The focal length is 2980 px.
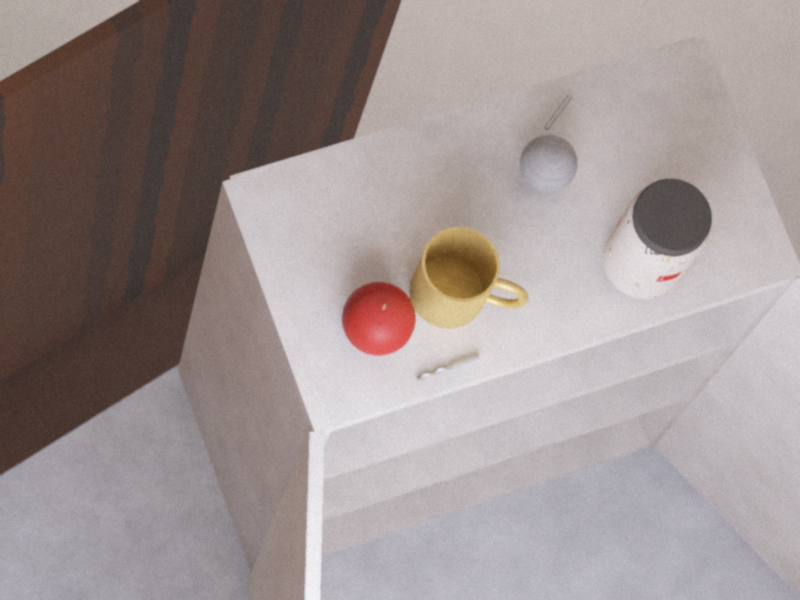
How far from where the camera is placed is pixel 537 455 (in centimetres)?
351.7

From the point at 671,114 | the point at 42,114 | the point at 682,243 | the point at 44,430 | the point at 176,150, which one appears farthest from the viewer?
the point at 44,430

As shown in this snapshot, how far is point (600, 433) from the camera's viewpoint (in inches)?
139.21

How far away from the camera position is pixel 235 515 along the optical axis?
342.5cm

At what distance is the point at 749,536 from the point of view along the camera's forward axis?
3.52 m

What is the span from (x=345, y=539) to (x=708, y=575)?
435 mm

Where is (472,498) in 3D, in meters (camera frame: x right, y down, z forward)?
(0.085, 0.232, 3.490)

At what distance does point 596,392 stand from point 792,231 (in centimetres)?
135.7

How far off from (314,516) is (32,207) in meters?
1.03

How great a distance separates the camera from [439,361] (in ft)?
9.40

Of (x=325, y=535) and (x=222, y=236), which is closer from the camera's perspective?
(x=222, y=236)

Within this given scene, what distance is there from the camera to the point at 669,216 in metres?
2.79

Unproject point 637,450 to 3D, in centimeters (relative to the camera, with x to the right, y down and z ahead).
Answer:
(28.3, 17.9, 355.2)

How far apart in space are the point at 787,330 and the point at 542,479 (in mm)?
549

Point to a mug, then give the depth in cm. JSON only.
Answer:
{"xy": [459, 279], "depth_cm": 289.0}

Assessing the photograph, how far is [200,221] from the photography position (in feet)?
14.03

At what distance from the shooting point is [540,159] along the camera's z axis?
2886mm

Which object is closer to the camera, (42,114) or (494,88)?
(42,114)
